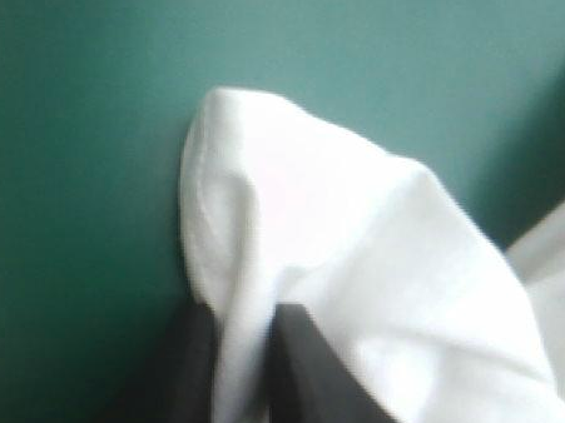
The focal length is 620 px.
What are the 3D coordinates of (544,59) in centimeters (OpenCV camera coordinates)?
(5.8, -3.4, 14.2)

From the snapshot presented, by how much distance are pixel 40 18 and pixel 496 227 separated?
104 millimetres

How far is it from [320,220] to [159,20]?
0.052m

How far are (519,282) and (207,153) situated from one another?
0.061 metres

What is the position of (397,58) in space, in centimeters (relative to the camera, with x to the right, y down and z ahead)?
(2.5, -3.3, 13.4)

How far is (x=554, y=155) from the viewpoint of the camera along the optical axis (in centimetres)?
14.1

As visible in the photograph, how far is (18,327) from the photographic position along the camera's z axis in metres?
0.115

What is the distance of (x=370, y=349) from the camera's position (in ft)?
0.367

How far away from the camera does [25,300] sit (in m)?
0.115

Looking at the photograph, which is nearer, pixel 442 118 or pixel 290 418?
pixel 290 418

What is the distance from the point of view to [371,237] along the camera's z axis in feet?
0.397

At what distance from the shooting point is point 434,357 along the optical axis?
112mm

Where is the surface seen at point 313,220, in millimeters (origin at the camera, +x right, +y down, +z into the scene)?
(6, 2, 118)

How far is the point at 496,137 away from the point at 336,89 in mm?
37

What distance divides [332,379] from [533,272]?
5.4cm

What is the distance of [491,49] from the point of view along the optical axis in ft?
0.457

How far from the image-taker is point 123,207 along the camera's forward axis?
120 mm

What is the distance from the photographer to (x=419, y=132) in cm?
13.5

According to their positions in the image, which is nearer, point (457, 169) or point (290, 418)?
point (290, 418)
